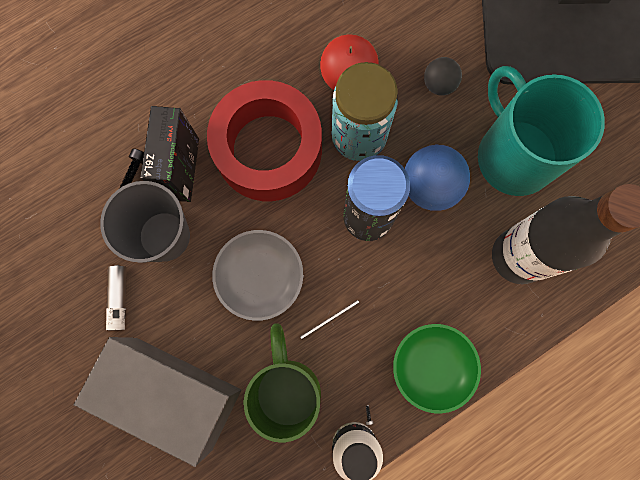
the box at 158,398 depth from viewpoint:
52.8 centimetres.
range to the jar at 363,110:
53.2 centimetres.
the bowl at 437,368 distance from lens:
60.7 centimetres.
